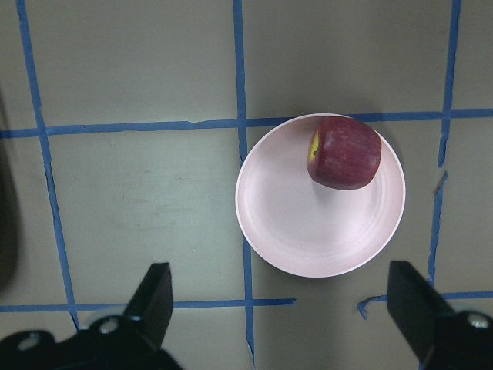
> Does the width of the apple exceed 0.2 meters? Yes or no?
No
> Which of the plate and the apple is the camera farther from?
The plate
